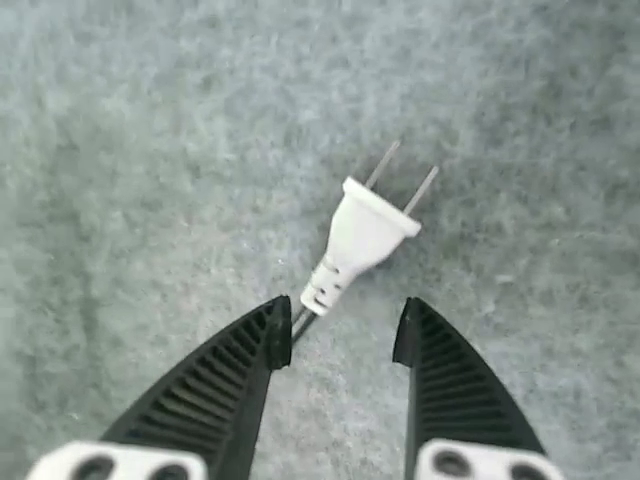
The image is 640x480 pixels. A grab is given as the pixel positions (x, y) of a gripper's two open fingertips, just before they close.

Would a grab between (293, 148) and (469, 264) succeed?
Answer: Yes

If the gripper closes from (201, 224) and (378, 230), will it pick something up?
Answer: No

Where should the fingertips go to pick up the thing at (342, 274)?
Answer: [[278, 226], [463, 235]]

